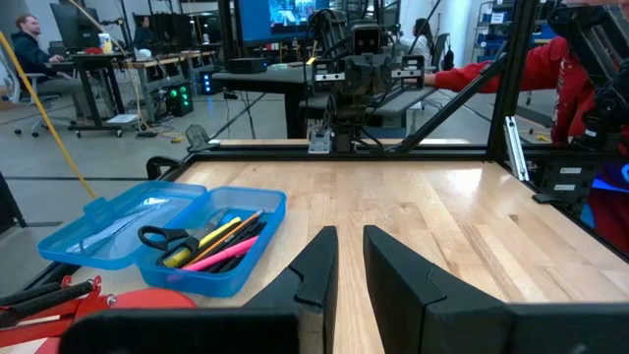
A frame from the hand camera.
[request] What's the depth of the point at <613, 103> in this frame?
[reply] 67.6cm.
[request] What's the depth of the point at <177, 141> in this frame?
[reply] 368.3cm.
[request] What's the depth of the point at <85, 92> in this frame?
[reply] 393.3cm.
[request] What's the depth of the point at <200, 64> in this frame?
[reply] 543.6cm.
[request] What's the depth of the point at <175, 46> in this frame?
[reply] 470.8cm.
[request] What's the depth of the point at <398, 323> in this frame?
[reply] 7.2cm.
